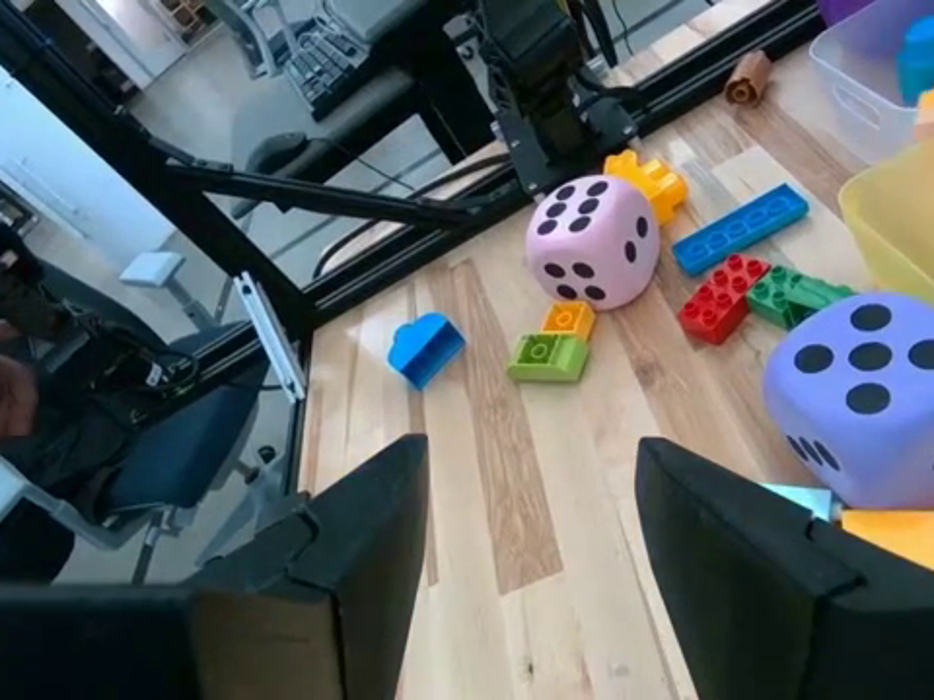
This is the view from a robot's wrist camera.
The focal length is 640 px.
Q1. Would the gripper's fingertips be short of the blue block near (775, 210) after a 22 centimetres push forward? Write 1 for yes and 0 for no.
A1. 1

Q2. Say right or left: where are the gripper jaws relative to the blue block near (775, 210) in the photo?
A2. Left

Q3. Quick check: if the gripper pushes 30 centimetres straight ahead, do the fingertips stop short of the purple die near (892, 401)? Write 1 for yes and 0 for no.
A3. 0

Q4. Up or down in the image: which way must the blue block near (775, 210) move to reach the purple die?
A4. Down

